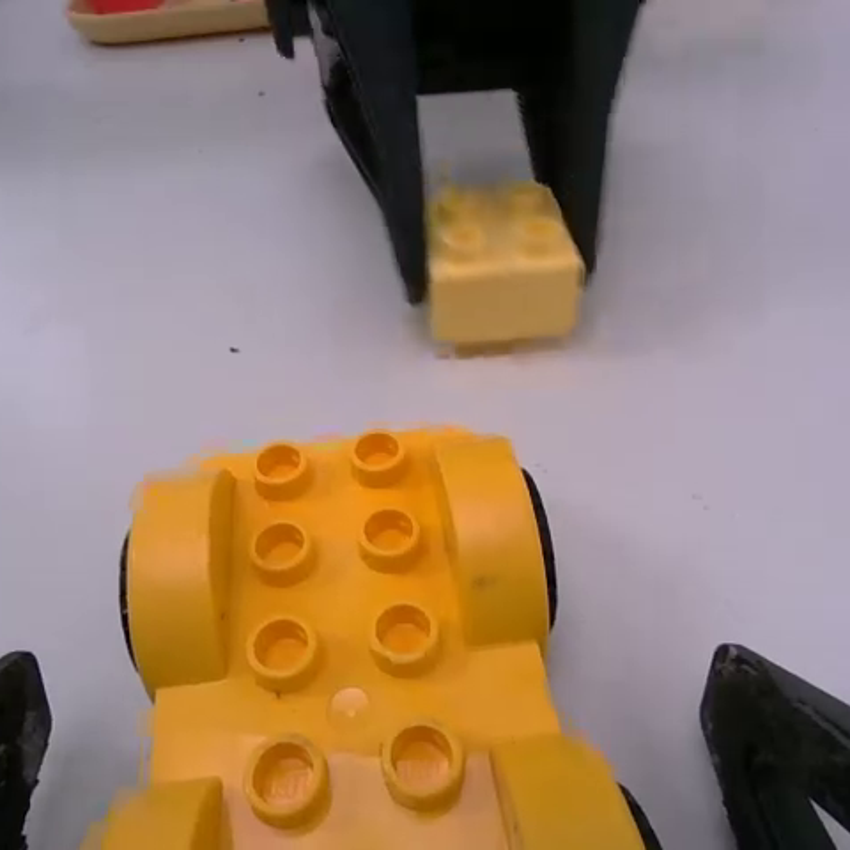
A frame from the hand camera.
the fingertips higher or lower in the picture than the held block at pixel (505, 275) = lower
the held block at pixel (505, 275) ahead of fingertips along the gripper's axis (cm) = 7.9
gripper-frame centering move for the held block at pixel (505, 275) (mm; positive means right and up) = (+28, +38)
